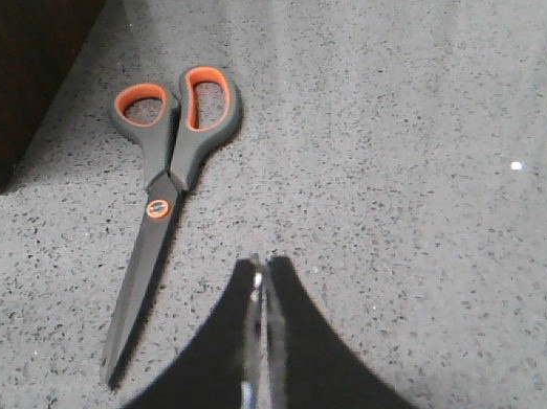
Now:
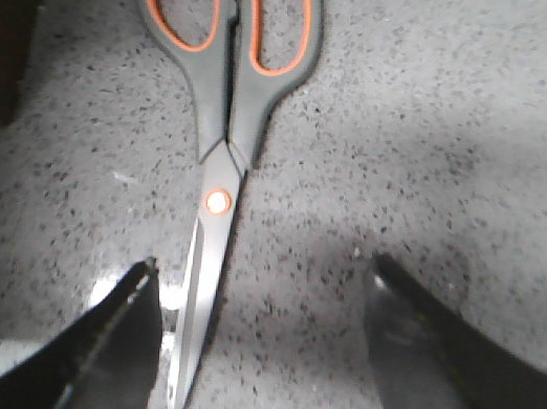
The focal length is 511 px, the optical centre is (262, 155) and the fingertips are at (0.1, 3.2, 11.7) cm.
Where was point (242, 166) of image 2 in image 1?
[180, 186]
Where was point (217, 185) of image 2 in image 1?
[158, 199]
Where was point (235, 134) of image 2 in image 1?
[174, 167]
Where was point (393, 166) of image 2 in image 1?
[302, 180]
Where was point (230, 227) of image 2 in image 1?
[167, 227]
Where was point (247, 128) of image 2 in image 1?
[184, 161]
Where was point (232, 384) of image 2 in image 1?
[166, 354]
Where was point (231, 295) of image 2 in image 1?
[168, 282]
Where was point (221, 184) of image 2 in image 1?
[161, 198]
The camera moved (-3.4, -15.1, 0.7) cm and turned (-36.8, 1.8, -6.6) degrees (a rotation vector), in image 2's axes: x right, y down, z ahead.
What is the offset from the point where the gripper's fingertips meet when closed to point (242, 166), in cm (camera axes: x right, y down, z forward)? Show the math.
Same point in image 1: (180, 186)
Lens distortion: small
Corrected for the turn = (180, 186) rotated by (36.8, -1.8, 6.6) degrees = (163, -196)
Shift in y = -196 − 166 = -362 px
Pixels from centre = -196 − 155 = -351 px
Depth = (focal length × move down − pixels from centre × move ahead) ÷ shift = (511 × (-15.1) − (-351) × 0.7) ÷ (-362) = (-7716.1 − (-245.7)) ÷ (-362) = -7470.4 ÷ (-362) = 20.6 cm
Right of the camera = (x − centre x) × depth ÷ focal length = (242 − 262) × 20.6 ÷ 511 = -0.8 cm
Down from the camera = (y − centre y) × depth ÷ focal length = (166 − 155) × 20.6 ÷ 511 = 0.4 cm
From the fingertips = (right, down, depth) − fingertips = (-0.8, 0.4, 20.6) − (0.1, 3.2, 11.7) = (-0.9, -2.8, 8.9) cm
Would closing now pinch that exact spot? no
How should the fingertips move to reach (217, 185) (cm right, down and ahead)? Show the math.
Same point in image 1: (158, 199)
Lens distortion: small
Corrected for the turn = (158, 199) rotated by (36.8, -1.8, 6.6) degrees = (137, -181)
Shift in y = -181 − 185 = -366 px
Pixels from centre = -181 − 155 = -336 px
Depth = (focal length × move down − pixels from centre × move ahead) ÷ shift = (511 × (-15.1) − (-336) × 0.7) ÷ (-366) = (-7716.1 − (-235.2)) ÷ (-366) = -7480.9 ÷ (-366) = 20.4 cm
Right of the camera = (x − centre x) × depth ÷ focal length = (217 − 262) × 20.4 ÷ 511 = -1.8 cm
Down from the camera = (y − centre y) × depth ÷ focal length = (185 − 155) × 20.4 ÷ 511 = 1.2 cm
From the fingertips = (right, down, depth) − fingertips = (-1.8, 1.2, 20.4) − (0.1, 3.2, 11.7) = (-1.9, -2.0, 8.7) cm
Would closing now pinch that exact spot? no
